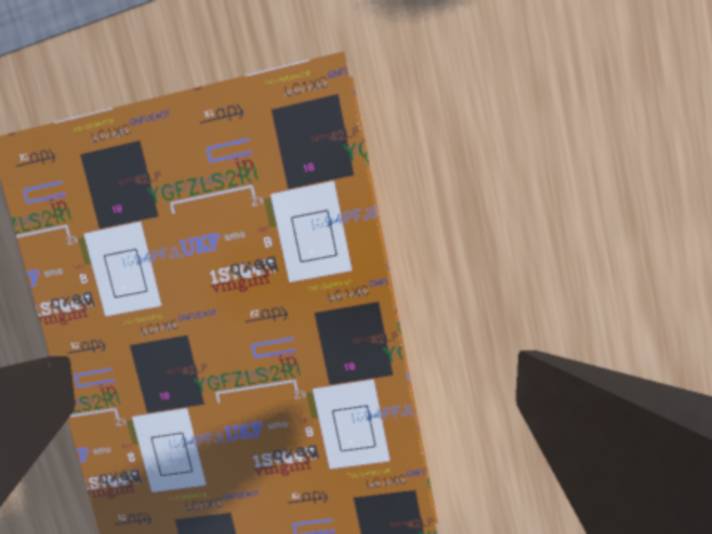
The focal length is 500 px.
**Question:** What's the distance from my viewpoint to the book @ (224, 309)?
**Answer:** Roughly 6.5in from the viewpoint.

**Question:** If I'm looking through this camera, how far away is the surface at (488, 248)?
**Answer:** About 7.4in from the camera.

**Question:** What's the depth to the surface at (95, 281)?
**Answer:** The camera is 6.5in from the surface at (95, 281).

